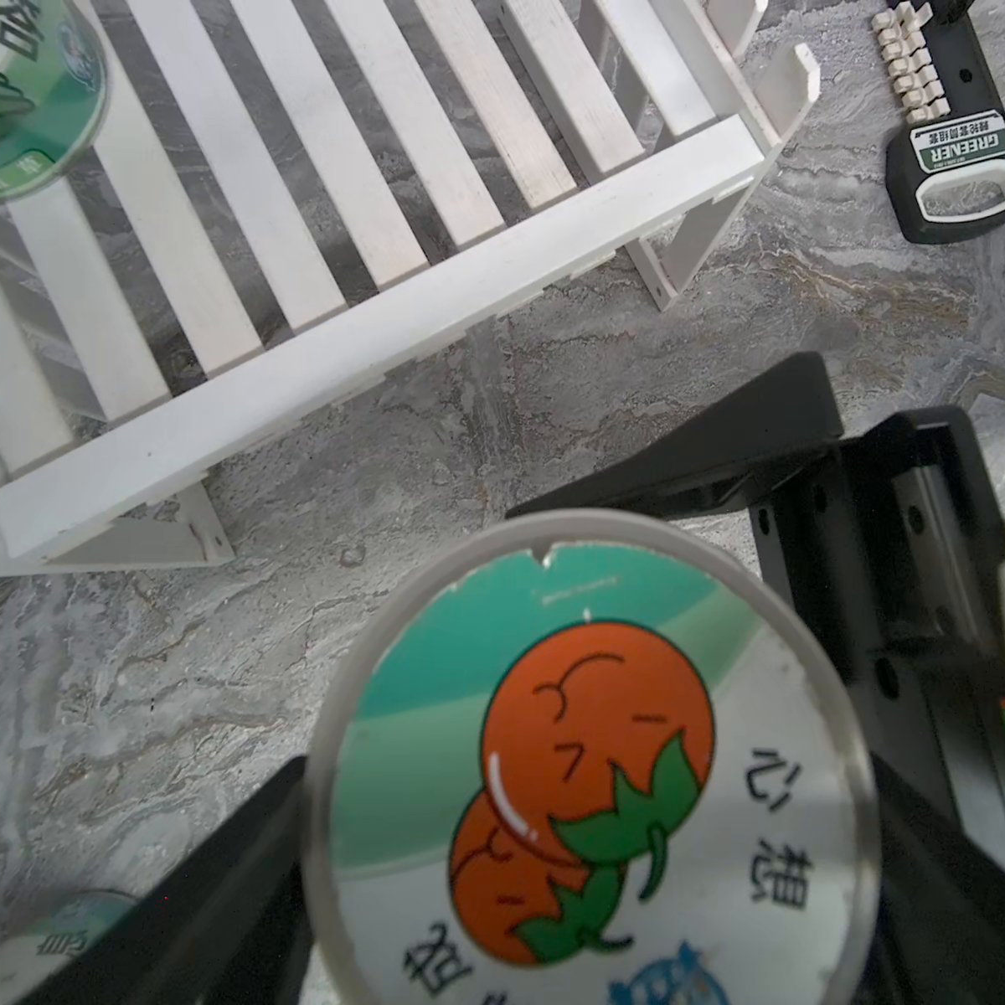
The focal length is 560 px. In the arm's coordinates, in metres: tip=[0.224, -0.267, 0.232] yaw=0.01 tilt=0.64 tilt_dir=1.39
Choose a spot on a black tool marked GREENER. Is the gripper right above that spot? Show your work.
Black tool marked GREENER: pixel (959, 165)
Where the gripper would land: (585, 789)
Offset right in the image ≈ 0.277 m
Offset up in the image ≈ 0.280 m
Image right, in the arm's axes = (cos(yaw), sin(yaw)) = (cos(0.01), sin(0.01)) = (1.000, 0.010)
Image up, in the arm's axes = (-sin(yaw), cos(yaw)) = (-0.010, 1.000)
Move = offset right × image right + offset up × image up = 0.277 × (1.000, 0.010) + 0.280 × (-0.010, 1.000) = (0.274, 0.283) m
Goal = tip + move = (0.224, -0.267) + (0.274, 0.283) = (0.498, 0.016) m
Distance to move = √(0.274² + 0.283²) = 0.394 m
Lined up (within 0.02 m)? 0.394 ≥ 0.02, so no
